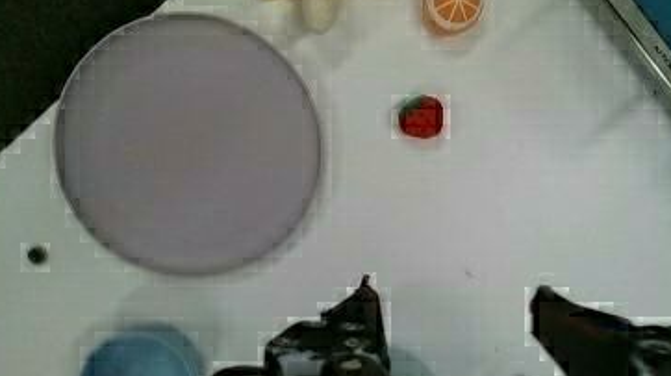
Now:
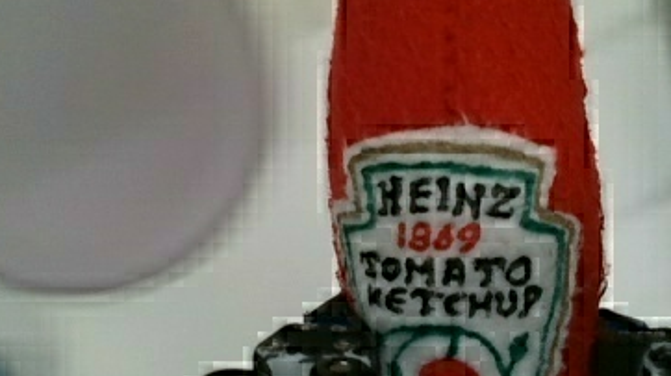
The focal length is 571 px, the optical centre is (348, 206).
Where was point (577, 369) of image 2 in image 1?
moved
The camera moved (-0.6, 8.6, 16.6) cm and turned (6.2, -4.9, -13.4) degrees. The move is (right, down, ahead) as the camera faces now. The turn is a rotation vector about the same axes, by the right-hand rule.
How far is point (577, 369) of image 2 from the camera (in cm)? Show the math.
Match in image 1: it moved, so can't triangulate
Estimated depth ≈ 13.9 cm
